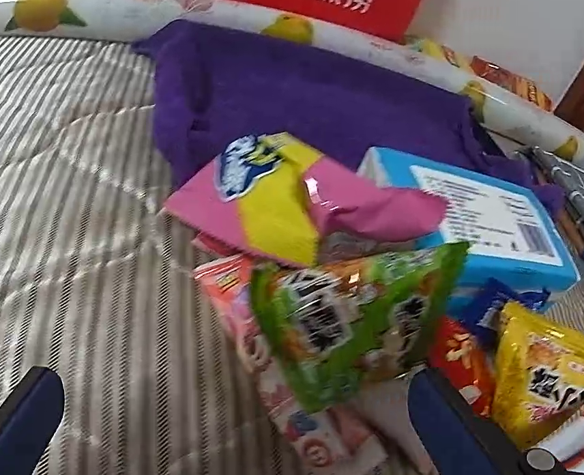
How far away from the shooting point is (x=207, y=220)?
0.19 meters

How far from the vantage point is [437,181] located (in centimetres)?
23.8

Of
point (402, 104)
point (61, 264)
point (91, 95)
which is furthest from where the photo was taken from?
point (402, 104)

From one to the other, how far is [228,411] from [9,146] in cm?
21.6

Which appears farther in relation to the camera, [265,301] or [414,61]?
[414,61]

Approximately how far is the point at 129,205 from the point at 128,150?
5.3 centimetres

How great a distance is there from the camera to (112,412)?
14.6cm

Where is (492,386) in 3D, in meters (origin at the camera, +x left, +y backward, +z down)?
(-0.105, -0.189, 0.074)

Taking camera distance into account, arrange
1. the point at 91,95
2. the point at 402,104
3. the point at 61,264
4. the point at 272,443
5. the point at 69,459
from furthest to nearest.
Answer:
1. the point at 402,104
2. the point at 91,95
3. the point at 61,264
4. the point at 272,443
5. the point at 69,459

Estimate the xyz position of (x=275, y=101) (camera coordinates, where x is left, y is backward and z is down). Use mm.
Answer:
(12, -354, -119)

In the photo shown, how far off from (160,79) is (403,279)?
0.666ft

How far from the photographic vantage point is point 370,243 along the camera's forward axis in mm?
163

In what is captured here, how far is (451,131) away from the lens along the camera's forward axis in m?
0.43

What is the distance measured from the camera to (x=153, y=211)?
23.0 centimetres

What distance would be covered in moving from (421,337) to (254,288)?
0.213 ft

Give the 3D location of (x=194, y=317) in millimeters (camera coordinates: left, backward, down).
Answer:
(46, -192, 38)

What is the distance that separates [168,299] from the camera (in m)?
0.19

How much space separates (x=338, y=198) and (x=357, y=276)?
3.4 cm

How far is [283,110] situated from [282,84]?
0.05 m

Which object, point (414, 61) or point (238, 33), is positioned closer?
point (238, 33)

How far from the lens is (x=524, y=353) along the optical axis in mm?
179

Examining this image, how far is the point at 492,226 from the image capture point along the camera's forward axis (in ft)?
0.75

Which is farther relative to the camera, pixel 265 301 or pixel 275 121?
pixel 275 121
